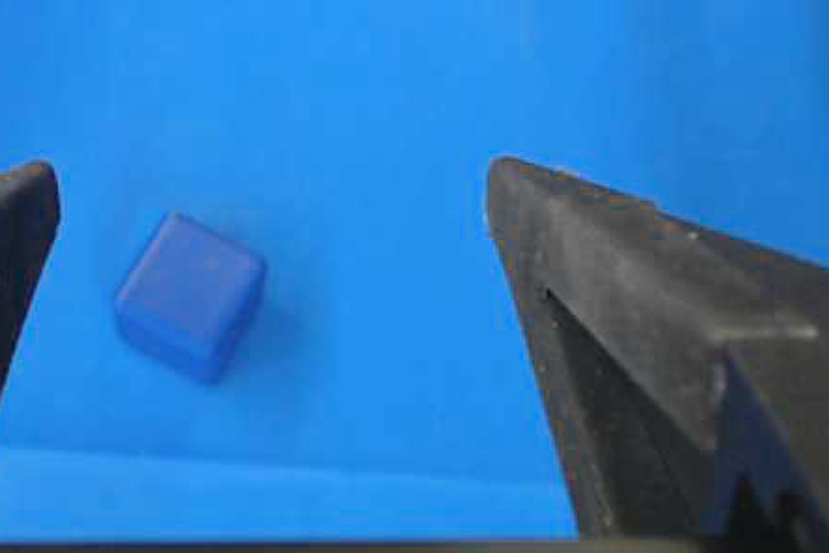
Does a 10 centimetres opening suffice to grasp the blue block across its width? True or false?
True
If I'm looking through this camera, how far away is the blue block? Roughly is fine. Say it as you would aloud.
Forty centimetres
